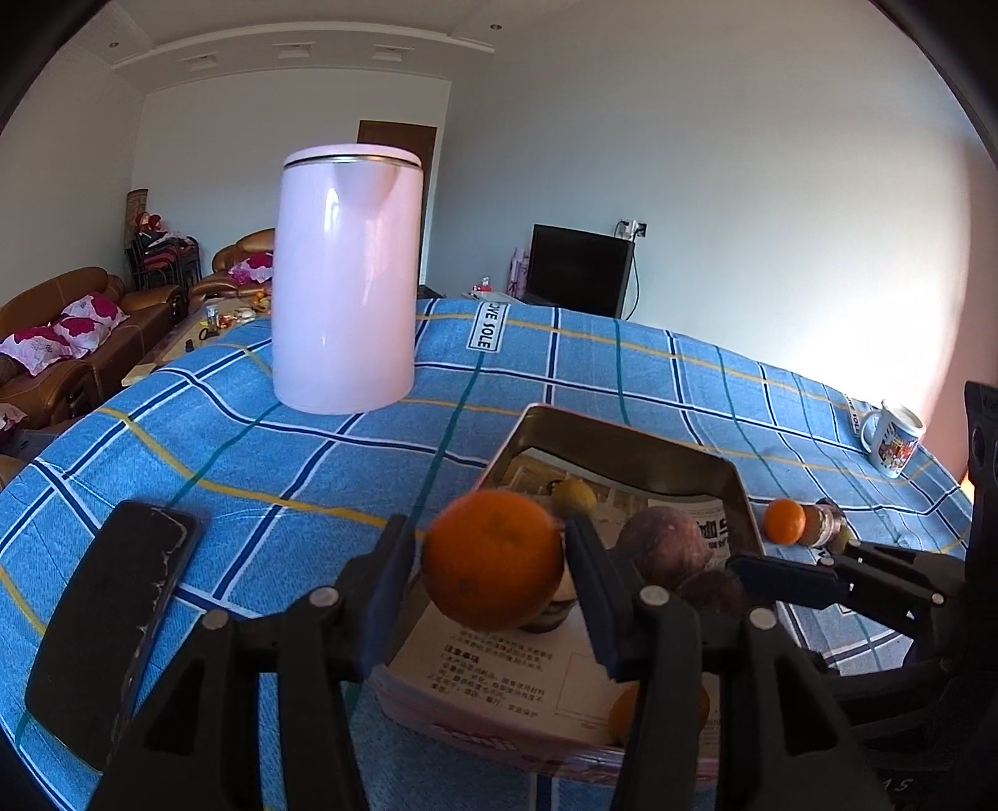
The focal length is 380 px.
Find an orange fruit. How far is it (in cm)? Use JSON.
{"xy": [493, 559], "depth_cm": 10.0}
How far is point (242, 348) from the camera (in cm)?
31.8
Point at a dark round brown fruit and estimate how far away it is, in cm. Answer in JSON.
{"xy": [715, 589], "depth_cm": 10.8}
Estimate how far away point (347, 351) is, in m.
0.279
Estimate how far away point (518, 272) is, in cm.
230.4
